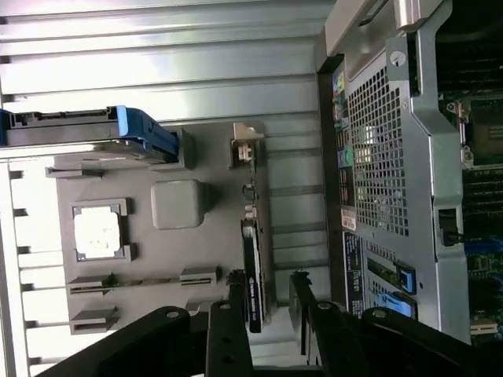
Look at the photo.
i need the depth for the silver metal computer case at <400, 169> 19.2 cm
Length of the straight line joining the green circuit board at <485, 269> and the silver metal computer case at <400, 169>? 21.8 cm
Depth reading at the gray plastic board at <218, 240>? 32.4 cm
